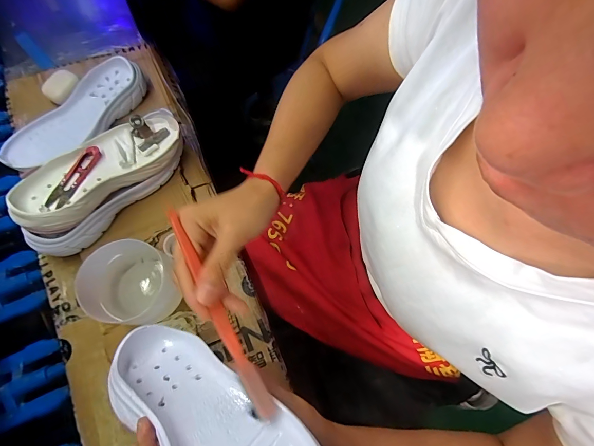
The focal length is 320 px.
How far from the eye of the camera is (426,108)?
0.254 metres

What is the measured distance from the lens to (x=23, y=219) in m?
0.367

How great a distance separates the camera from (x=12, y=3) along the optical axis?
814mm

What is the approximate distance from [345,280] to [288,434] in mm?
237

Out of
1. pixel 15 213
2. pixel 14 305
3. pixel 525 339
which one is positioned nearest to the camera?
pixel 525 339

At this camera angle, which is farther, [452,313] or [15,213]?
[15,213]

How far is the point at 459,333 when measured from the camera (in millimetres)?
232

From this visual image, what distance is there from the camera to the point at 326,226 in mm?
489

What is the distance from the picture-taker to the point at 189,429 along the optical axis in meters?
0.228

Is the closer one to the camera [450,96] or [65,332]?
[450,96]

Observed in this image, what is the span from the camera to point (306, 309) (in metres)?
0.461

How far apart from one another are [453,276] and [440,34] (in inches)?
7.16

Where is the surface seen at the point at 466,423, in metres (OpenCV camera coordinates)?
(0.253, 0.298, 0.476)

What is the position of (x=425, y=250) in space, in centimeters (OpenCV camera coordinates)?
(10.7, 2.3, 26.6)

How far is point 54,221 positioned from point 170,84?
13.11 inches

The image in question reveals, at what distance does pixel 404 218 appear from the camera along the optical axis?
277 millimetres

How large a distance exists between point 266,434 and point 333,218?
319 millimetres

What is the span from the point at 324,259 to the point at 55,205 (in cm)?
35.2

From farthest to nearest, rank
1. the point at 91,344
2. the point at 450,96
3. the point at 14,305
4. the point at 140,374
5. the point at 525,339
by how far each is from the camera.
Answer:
the point at 14,305 > the point at 91,344 > the point at 140,374 > the point at 450,96 > the point at 525,339

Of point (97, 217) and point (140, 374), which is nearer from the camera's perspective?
point (140, 374)

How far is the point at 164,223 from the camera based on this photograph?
46.2 cm

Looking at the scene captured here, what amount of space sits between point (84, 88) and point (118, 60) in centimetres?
7.1

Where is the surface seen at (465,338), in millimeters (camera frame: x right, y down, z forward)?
(120, 82, 228)
